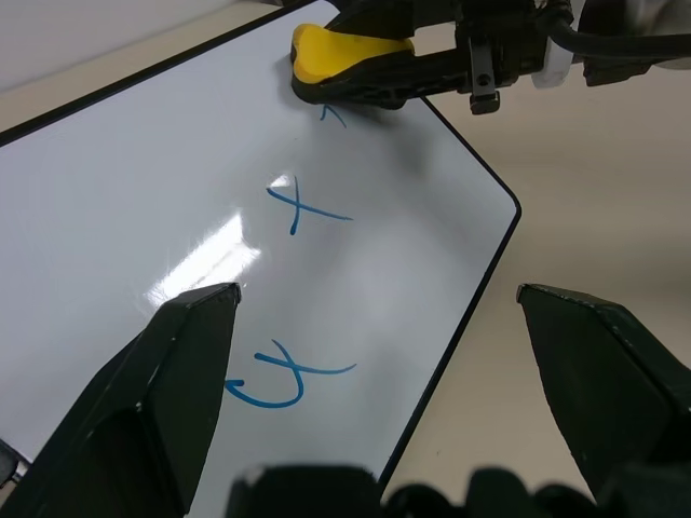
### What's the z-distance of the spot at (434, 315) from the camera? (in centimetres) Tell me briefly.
The range from the camera to the spot at (434, 315) is 22.8 centimetres.

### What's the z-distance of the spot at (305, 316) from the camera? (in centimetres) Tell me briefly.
The range from the camera to the spot at (305, 316) is 19.0 centimetres.

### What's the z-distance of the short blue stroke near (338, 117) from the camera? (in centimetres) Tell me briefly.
The range from the camera to the short blue stroke near (338, 117) is 24.3 centimetres.

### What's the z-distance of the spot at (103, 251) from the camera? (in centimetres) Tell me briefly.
The range from the camera to the spot at (103, 251) is 15.8 centimetres.

